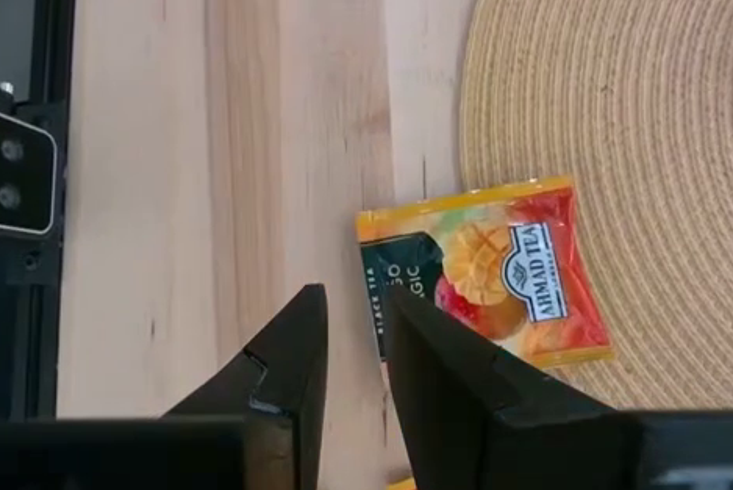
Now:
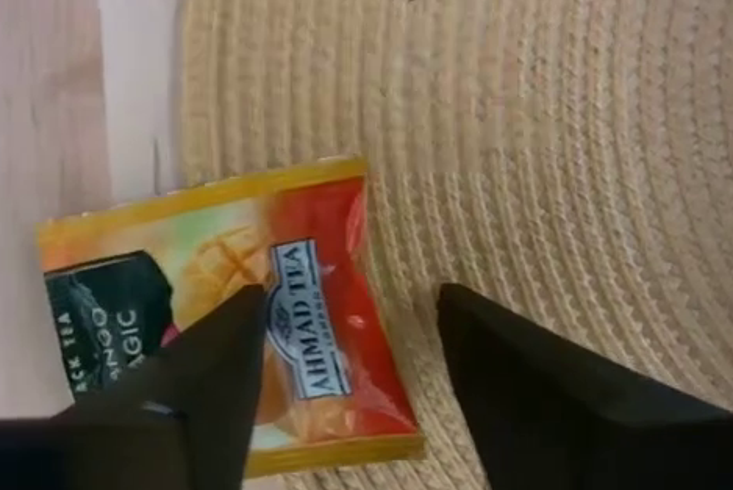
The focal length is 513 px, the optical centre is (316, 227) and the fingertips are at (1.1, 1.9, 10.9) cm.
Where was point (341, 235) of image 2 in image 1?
[564, 220]
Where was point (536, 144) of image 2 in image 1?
[691, 170]
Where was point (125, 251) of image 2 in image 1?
[412, 231]
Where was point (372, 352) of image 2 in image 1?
[582, 292]
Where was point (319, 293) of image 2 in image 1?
[551, 254]
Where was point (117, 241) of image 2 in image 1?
[407, 225]
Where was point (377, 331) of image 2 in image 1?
[585, 279]
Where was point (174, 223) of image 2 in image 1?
[444, 214]
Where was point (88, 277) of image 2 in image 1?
[388, 247]
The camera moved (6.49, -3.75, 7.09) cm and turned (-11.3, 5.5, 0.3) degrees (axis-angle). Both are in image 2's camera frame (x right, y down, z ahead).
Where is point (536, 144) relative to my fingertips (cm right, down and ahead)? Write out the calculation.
Match in image 1: (691, 170)
Lens distortion: small
With the camera's turn undone = (691, 170) rotated by (11.3, -5.5, -0.3) degrees = (633, 69)
Shift in x = 633 - 536 = 97 px
Pixels from centre = 633 - 316 = 317 px
Depth = (focal length * move right - pixels from centre * move ahead) / shift = (513 * 6.49 - 317 * 7.09) / 97 = (3329.37 - 2247.53) / 97 = 1081.84 / 97 = 11.2 cm
Right of the camera = (x - centre x) * depth / focal length = (536 - 316) * 11.2 / 513 = 4.8 cm
Down from the camera = (y - centre y) * depth / focal length = (144 - 227) * 11.2 / 513 = -1.8 cm
From the fingertips = (right, down, depth) - fingertips = (4.8, -1.8, 11.2) - (1.1, 1.9, 10.9) = (3.7, -3.7, 0.3) cm
Would the fingertips close on that exact spot? no
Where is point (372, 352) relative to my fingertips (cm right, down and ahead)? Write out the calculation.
Match in image 1: (582, 292)
Lens distortion: small
With the camera's turn undone = (582, 292) rotated by (11.3, -5.5, -0.3) degrees = (521, 189)
Shift in y = 189 - 352 = -163 px
Pixels from centre = 189 - 227 = -38 px
Depth = (focal length * move down - pixels from centre * move ahead) / shift = (513 * (-3.75) - (-38) * 7.09) / (-163) = (-1923.75 - (-269.42)) / (-163) = -1654.33 / (-163) = 10.1 cm
Right of the camera = (x - centre x) * depth / focal length = (372 - 316) * 10.1 / 513 = 1.1 cm
Down from the camera = (y - centre y) * depth / focal length = (352 - 227) * 10.1 / 513 = 2.5 cm
From the fingertips = (right, down, depth) - fingertips = (1.1, 2.5, 10.1) - (1.1, 1.9, 10.9) = (0.0, 0.6, -0.8) cm
Would the fingertips close on that exact spot? yes
